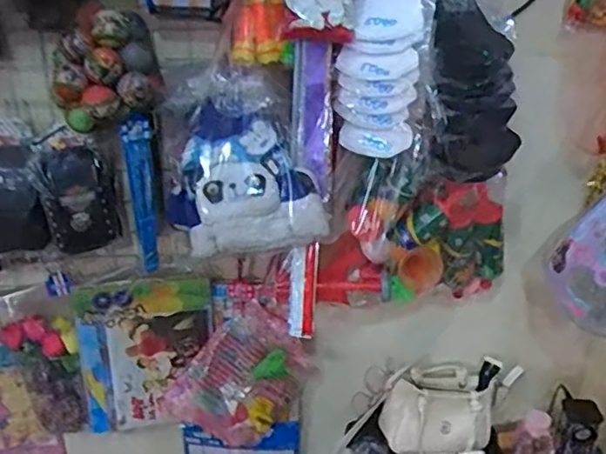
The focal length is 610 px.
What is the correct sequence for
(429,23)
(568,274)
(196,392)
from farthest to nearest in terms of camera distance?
(196,392) → (568,274) → (429,23)

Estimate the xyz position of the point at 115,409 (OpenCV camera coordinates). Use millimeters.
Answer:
(-370, 360, 1199)

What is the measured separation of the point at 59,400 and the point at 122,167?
49.5 centimetres

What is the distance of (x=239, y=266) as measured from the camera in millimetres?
1135

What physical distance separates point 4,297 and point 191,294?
1.185 ft

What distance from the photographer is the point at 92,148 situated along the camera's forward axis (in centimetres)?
96.0

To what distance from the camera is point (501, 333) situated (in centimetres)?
124.1

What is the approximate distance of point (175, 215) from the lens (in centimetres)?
103.2

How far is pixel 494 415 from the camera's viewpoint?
1312 millimetres

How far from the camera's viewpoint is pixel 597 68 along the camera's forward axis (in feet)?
3.265

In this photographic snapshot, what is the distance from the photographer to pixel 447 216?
987mm

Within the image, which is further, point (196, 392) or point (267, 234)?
point (196, 392)

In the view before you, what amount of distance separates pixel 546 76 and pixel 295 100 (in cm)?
44.5

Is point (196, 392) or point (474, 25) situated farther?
point (196, 392)

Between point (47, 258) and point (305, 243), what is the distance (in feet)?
1.521

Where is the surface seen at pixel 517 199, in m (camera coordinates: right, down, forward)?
(0.393, -0.050, 1.113)

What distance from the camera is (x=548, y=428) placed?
3.653 ft

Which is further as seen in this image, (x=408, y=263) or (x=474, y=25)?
(x=408, y=263)

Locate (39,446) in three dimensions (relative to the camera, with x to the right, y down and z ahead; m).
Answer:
(-0.581, 0.485, 1.341)

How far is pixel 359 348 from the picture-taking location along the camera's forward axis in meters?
1.303

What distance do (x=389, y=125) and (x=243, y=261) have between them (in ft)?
1.263

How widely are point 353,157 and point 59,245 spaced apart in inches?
19.76

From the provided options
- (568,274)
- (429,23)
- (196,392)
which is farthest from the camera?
(196,392)
